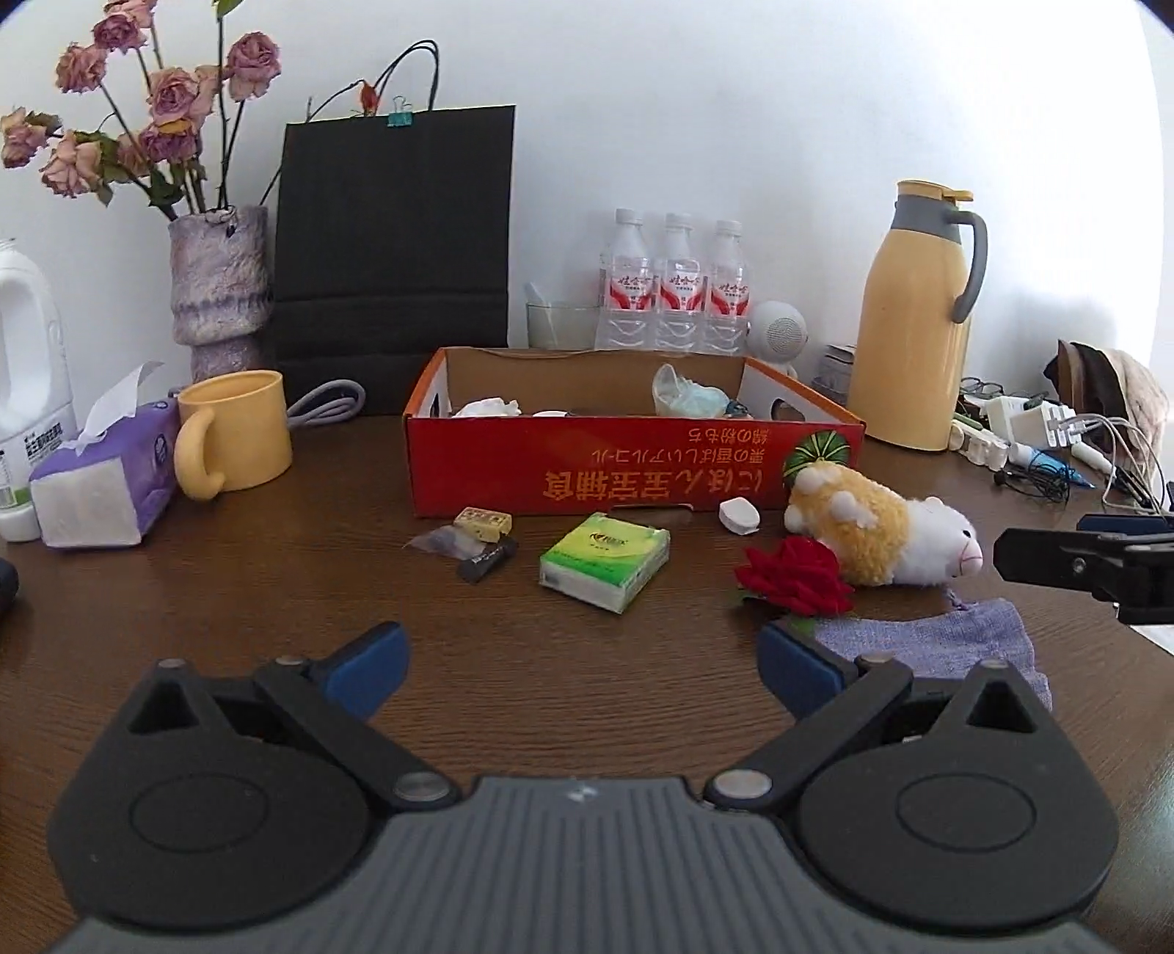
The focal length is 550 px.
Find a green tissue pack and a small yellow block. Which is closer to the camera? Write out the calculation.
Green tissue pack: at (604, 562), depth ~ 28.7 cm
Small yellow block: at (483, 523), depth ~ 33.7 cm
Compare the depths: 28.7 < 33.7
Closer: green tissue pack
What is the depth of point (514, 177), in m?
0.58
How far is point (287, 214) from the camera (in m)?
0.46
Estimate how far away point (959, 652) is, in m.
0.24
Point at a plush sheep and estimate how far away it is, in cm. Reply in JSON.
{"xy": [880, 528], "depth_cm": 28.1}
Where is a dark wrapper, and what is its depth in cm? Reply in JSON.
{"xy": [485, 560], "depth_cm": 31.0}
